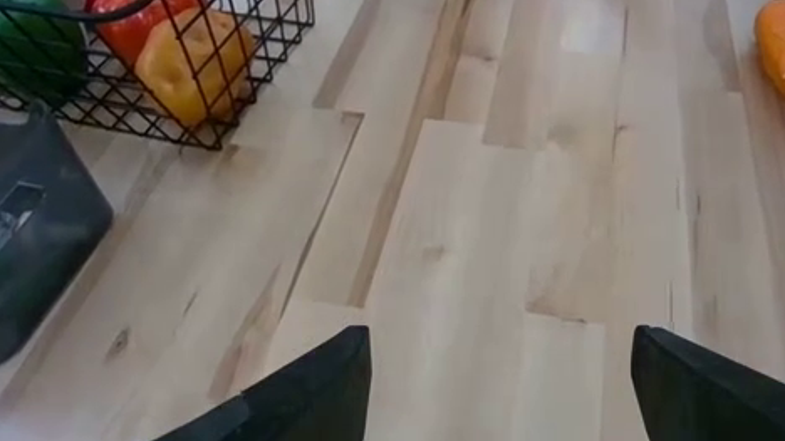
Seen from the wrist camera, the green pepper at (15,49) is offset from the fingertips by 30.8 centimeters left.
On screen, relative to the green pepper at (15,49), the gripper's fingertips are lower.
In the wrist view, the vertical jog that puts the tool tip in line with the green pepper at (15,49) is 6.1 centimeters up.
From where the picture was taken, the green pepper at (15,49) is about 36.3 centimeters away.
